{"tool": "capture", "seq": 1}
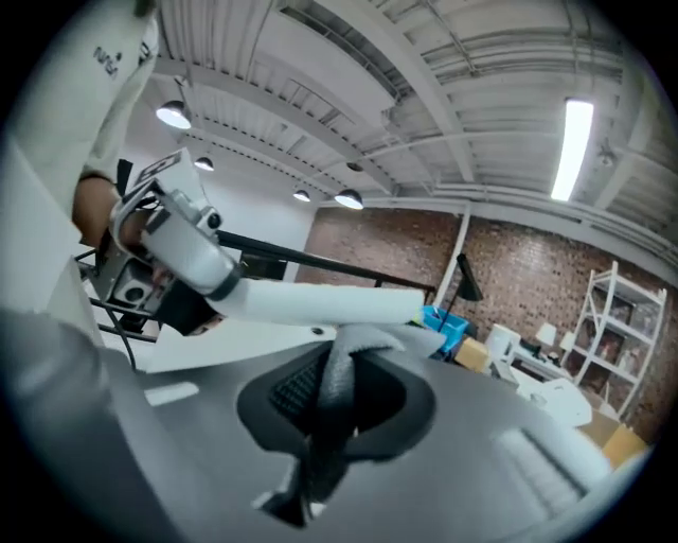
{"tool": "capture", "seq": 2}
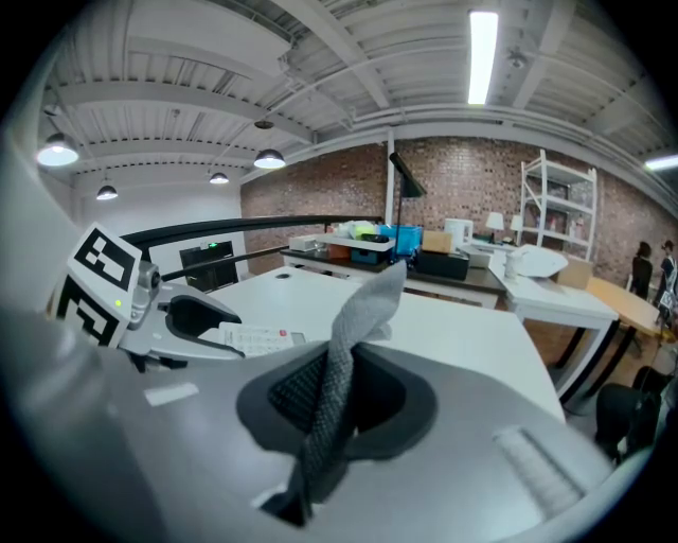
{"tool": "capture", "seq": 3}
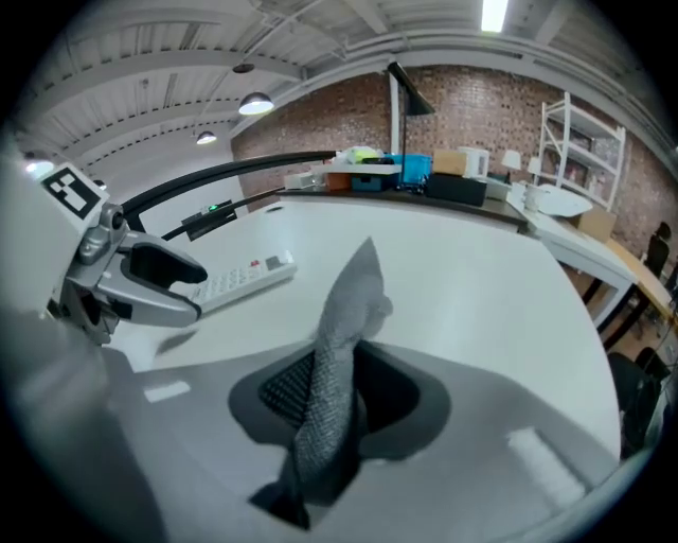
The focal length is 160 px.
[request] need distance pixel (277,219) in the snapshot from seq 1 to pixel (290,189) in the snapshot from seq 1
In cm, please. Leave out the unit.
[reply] 119
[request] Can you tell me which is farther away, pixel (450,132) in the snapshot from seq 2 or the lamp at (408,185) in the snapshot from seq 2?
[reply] pixel (450,132) in the snapshot from seq 2
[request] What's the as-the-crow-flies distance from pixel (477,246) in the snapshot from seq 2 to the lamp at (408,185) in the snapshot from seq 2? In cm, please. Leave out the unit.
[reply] 143
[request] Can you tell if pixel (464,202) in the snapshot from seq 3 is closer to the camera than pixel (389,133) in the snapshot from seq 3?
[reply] yep
